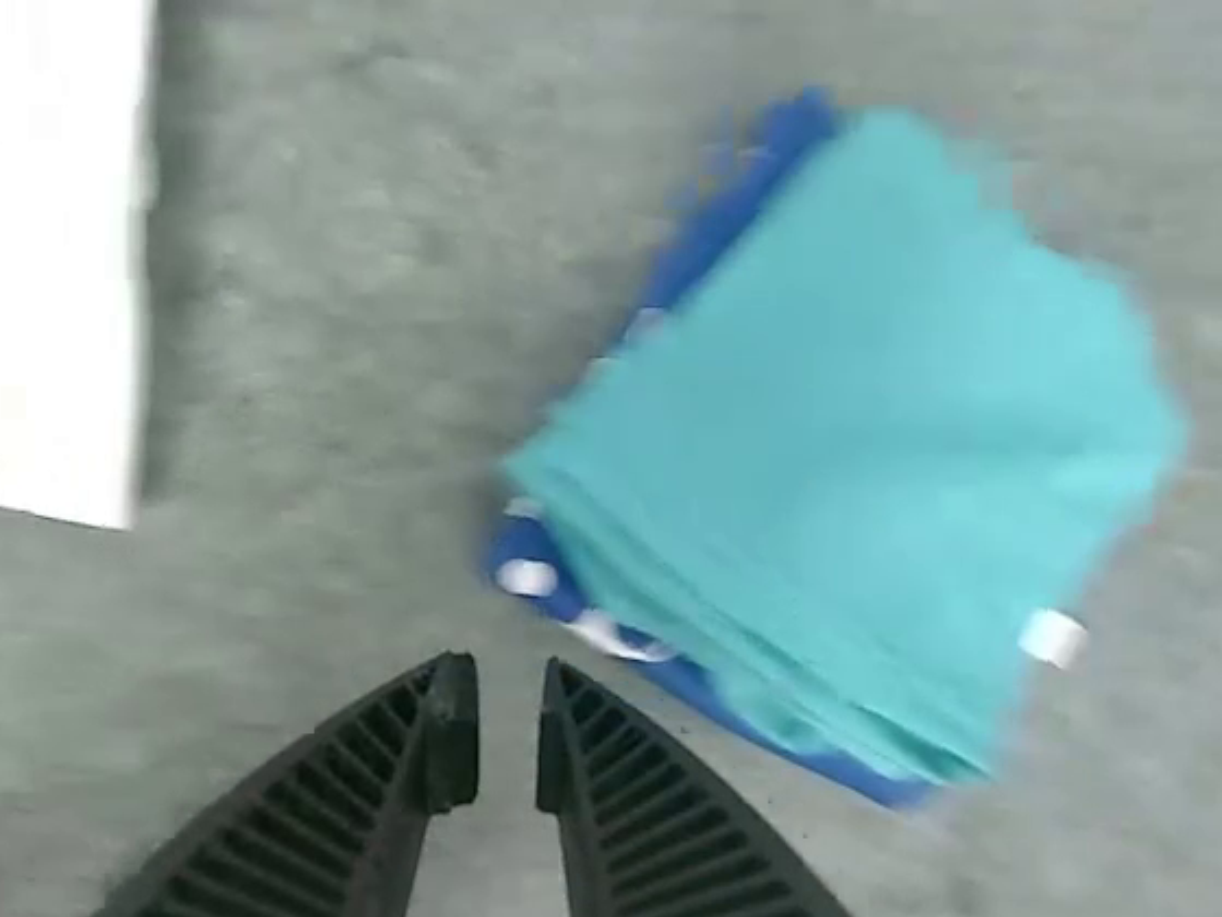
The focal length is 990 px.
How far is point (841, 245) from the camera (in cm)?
26.7
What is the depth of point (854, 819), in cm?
31.8
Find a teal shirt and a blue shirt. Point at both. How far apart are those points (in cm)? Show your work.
Teal shirt: pixel (873, 437), depth ≈ 26.8 cm
Blue shirt: pixel (753, 162), depth ≈ 28.5 cm
Difference across the image ≈ 8.5 cm
Depth difference = 28.5 − 26.8 = 1.7 cm
Distance = √(difference across the image² + depth difference²) = √(8.5² + 1.7²) = 8.7 cm
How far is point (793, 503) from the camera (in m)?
0.261
